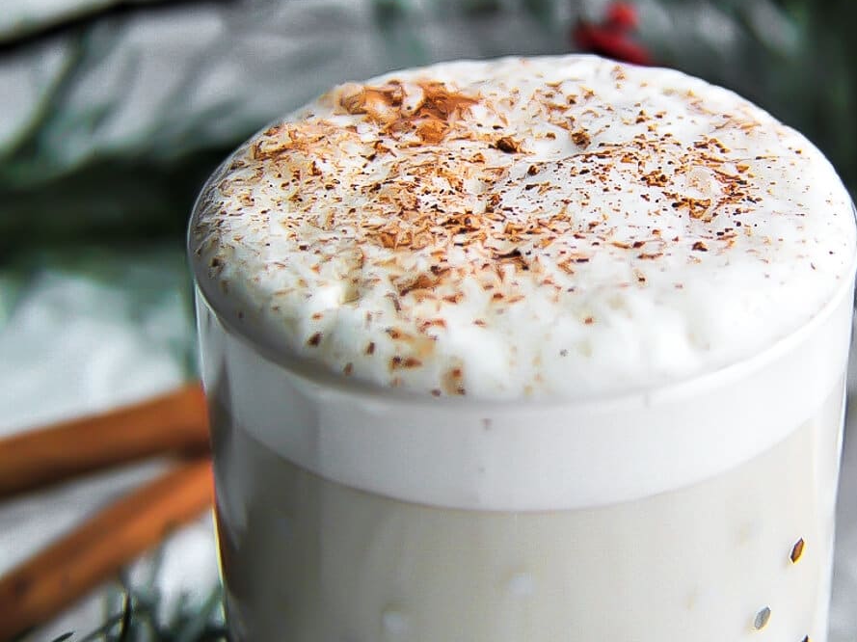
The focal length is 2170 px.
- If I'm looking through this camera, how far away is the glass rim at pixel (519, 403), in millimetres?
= 229
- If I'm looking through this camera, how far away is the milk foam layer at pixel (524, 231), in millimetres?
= 244
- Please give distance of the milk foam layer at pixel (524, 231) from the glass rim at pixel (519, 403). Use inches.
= 0.9
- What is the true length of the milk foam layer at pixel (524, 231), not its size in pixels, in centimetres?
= 7.4
